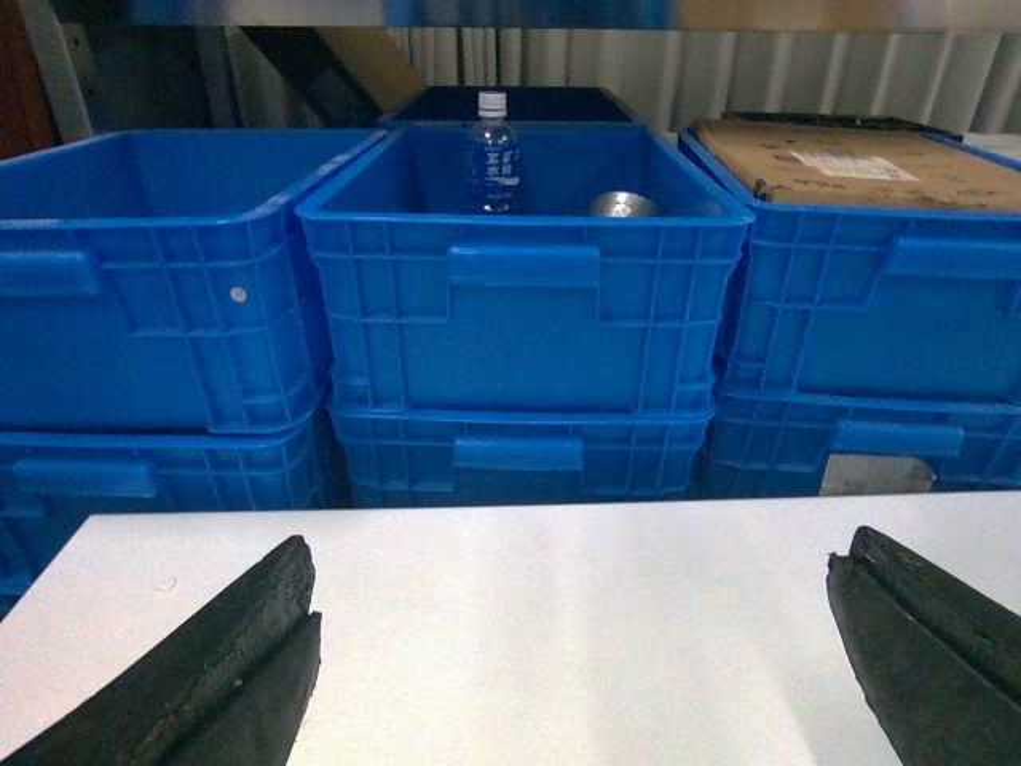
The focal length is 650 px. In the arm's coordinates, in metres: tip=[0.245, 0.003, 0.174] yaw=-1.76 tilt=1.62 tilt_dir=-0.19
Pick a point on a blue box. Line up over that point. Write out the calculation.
Blue box: at (547, 310)
Going straight down, the gripper lands: below the picture
Error right in the picture ≈ 0.009 m
Error up in the picture ≈ 0.366 m
Picture right, in the arm's axes = (cos(yaw), sin(yaw)) = (cos(-1.76), sin(-1.76)) = (-0.188, -0.982)
Picture up, in the arm's axes = (-sin(yaw), cos(yaw)) = (0.982, -0.188)
Move = error right * picture right + error up * picture up = 0.009 * (-0.188, -0.982) + 0.366 * (0.982, -0.188) = (0.358, -0.078) m
Goal = tip + move = (0.245, 0.003) + (0.358, -0.078) = (0.603, -0.075) m
Distance to move = sqrt(0.358^2 + (-0.078)^2) = 0.366 m
Lined up before the move (within 0.02 m)? 0.366 >= 0.02, so no
